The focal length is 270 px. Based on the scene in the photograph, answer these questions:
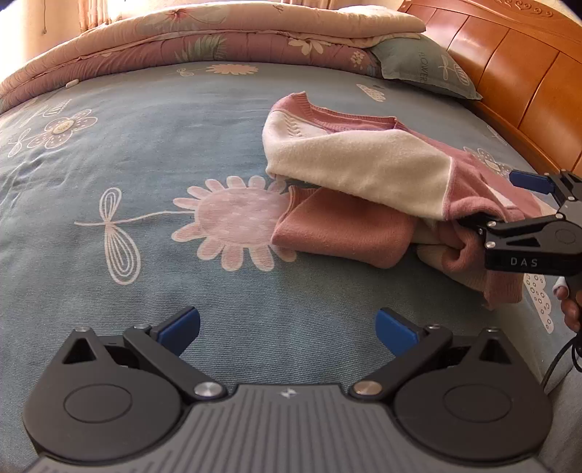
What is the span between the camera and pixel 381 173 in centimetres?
21.0

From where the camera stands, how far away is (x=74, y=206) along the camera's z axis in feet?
0.799

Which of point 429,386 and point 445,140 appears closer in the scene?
point 429,386

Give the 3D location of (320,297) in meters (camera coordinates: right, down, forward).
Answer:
(0.026, 0.042, 0.218)

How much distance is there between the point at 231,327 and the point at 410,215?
17.0 centimetres

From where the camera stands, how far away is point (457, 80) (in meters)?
0.719

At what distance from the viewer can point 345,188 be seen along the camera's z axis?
0.223 meters

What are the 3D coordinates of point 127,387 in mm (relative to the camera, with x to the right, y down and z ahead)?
(-42, 37, 55)

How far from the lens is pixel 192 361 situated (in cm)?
17.1

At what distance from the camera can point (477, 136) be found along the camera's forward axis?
0.594 m

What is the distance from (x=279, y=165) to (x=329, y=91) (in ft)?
1.503

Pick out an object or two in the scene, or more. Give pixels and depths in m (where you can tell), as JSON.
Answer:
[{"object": "sweater", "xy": [357, 164], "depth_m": 0.218}, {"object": "headboard", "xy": [509, 73]}, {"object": "blue bedsheet", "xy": [146, 153], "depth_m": 0.322}]

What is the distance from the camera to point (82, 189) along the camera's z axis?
263 millimetres

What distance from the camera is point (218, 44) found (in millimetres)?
679

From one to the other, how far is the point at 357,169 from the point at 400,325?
5.83 inches

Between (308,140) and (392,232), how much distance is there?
0.111 metres

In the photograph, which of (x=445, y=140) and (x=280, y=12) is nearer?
(x=445, y=140)

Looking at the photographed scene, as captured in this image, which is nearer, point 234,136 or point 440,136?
point 234,136
